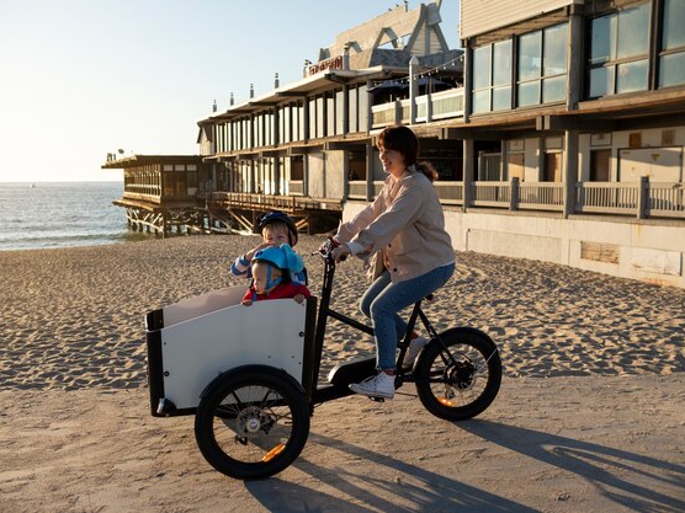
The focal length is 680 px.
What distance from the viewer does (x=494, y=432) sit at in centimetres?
504

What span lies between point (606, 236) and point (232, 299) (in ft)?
43.7

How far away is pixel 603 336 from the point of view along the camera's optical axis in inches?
343

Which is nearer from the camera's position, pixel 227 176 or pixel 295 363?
pixel 295 363

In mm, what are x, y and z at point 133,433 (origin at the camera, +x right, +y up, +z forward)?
(-1593, -1353, 5163)

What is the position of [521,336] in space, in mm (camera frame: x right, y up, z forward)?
(2299, -1027, 8778)

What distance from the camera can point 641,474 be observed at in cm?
427

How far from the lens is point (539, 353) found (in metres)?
7.77

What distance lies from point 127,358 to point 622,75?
14.2 meters

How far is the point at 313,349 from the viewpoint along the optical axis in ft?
14.7

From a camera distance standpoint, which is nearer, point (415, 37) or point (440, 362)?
point (440, 362)

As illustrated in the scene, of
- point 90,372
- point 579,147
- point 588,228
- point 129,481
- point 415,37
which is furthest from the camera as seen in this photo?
point 415,37

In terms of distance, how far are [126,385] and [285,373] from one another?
3.00 meters

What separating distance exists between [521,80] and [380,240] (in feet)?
55.9

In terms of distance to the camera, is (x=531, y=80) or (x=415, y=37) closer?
(x=531, y=80)

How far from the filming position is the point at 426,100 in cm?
2515

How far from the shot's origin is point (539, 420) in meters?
5.33

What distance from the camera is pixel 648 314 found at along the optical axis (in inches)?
411

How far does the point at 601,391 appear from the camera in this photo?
6.14m

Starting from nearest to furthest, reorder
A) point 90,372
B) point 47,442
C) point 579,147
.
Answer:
point 47,442, point 90,372, point 579,147

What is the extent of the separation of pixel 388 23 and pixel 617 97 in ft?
72.8

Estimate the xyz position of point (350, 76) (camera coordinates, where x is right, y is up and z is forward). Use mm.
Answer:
(362, 8193, 31011)

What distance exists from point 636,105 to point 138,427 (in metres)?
14.4
